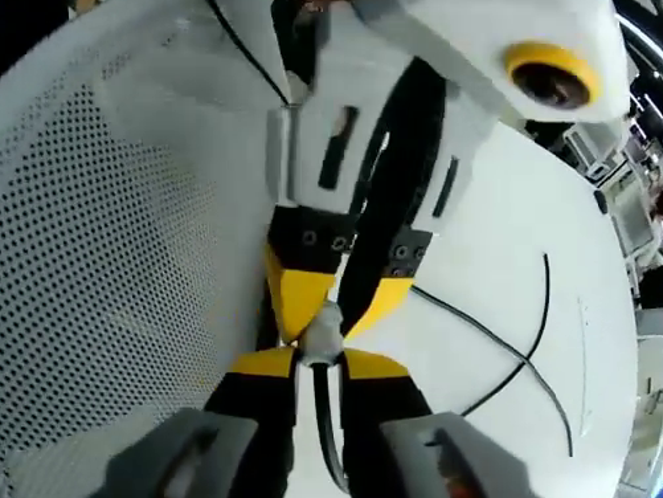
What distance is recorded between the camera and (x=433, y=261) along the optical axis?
12.62 inches

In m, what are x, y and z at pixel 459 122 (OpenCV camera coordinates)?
(0.049, -0.047, 0.090)

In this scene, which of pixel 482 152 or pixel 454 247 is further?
pixel 482 152

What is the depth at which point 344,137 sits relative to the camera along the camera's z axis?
77 millimetres

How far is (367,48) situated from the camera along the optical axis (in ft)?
0.202

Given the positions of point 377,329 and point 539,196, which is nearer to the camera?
point 377,329

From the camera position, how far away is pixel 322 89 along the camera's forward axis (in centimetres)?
6.6

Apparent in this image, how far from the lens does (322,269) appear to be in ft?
0.317

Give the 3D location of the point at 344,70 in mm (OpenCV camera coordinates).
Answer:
(4, -48, 64)

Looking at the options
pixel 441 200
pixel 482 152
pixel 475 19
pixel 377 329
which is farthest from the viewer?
pixel 482 152

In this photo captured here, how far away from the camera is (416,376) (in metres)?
0.256

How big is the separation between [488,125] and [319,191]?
3.01 inches

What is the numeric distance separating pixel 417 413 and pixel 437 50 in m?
0.098

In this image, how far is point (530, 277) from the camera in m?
0.367

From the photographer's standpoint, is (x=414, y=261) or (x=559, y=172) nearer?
(x=414, y=261)

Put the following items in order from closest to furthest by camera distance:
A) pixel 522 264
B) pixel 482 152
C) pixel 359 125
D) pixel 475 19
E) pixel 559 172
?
pixel 475 19
pixel 359 125
pixel 522 264
pixel 482 152
pixel 559 172

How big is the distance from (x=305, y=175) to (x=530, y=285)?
1.433 feet

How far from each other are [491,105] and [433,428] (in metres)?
0.103

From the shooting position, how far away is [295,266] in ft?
0.301

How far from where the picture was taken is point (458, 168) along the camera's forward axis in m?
0.103

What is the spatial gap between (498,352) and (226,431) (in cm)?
35.0

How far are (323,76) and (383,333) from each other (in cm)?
24.6

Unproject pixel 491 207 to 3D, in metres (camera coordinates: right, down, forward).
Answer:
(0.263, -0.064, 0.403)
